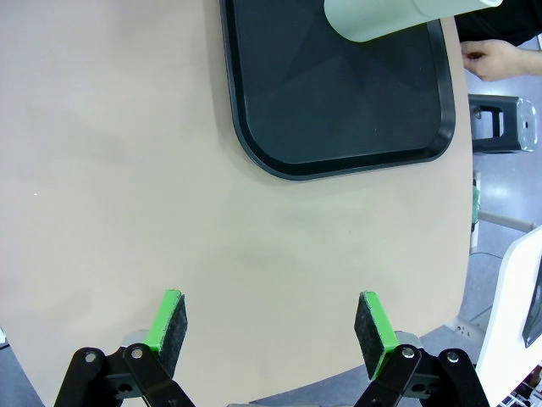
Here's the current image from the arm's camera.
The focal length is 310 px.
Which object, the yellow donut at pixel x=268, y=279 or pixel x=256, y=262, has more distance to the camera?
I can't spot any yellow donut.
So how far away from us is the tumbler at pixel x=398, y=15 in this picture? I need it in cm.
19.1 centimeters or so.
